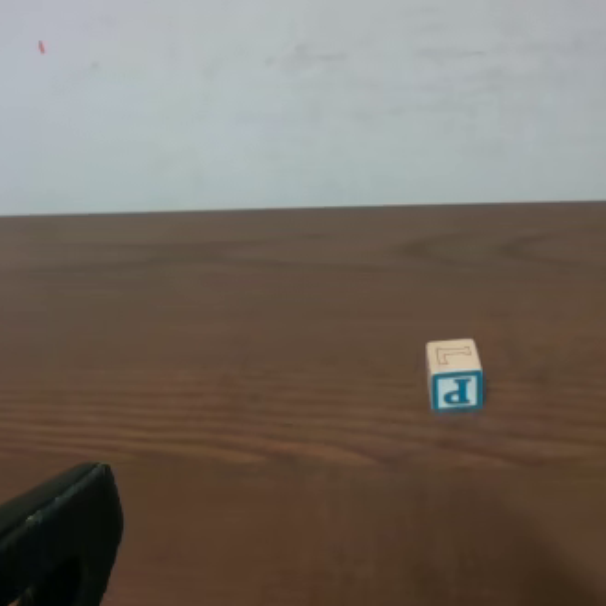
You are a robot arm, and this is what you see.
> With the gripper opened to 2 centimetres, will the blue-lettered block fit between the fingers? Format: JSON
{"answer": false}
